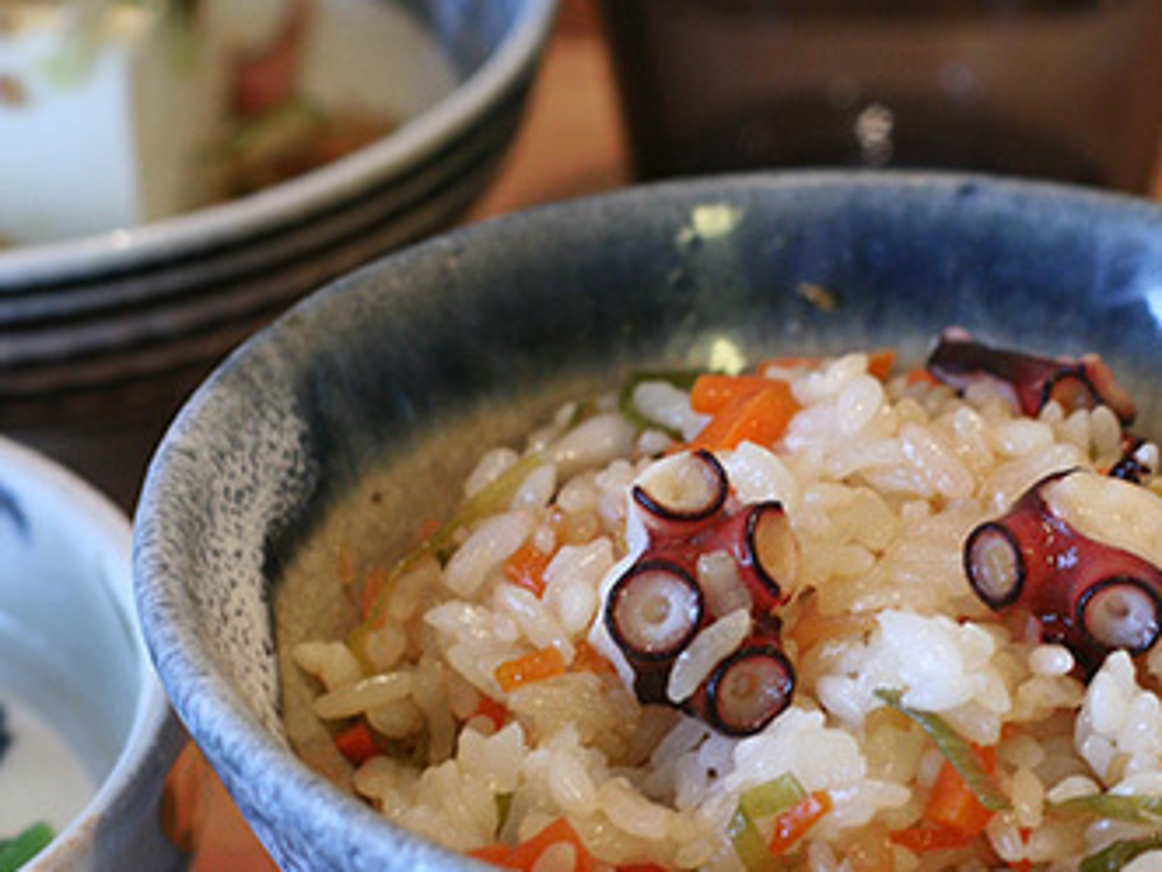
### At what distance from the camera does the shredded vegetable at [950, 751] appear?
12.5 inches, roughly.

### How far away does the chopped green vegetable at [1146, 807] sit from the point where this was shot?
Its depth is about 12.5 inches.

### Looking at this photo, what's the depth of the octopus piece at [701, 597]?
The octopus piece at [701, 597] sits about 12.7 inches away.

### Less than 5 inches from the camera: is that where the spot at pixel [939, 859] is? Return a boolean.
false

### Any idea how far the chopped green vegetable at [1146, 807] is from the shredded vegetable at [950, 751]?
Around 0.7 inches, point to point.

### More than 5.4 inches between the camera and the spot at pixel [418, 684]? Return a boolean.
true

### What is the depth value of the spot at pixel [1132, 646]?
The camera is 12.9 inches from the spot at pixel [1132, 646].

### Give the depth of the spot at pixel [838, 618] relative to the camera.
The camera is 13.1 inches from the spot at pixel [838, 618].

